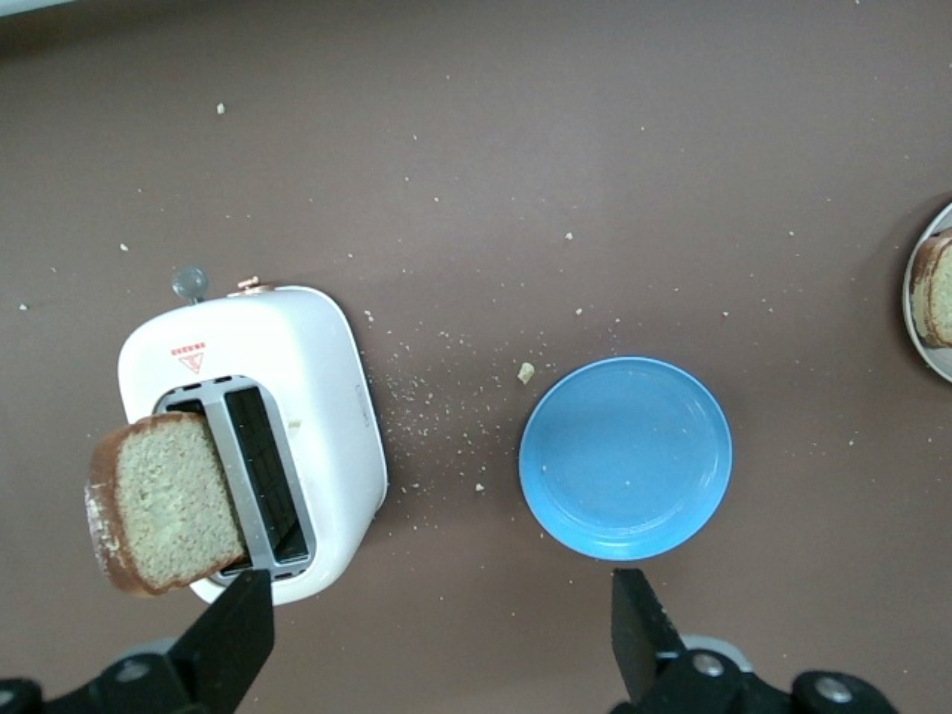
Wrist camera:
the toaster @ column 305, row 387 alignment move from the gripper's centerline - Left: 11.0 cm / up: 2.6 cm.
remaining stroke from the gripper tips to the toaster @ column 305, row 387 - 23.1 cm.
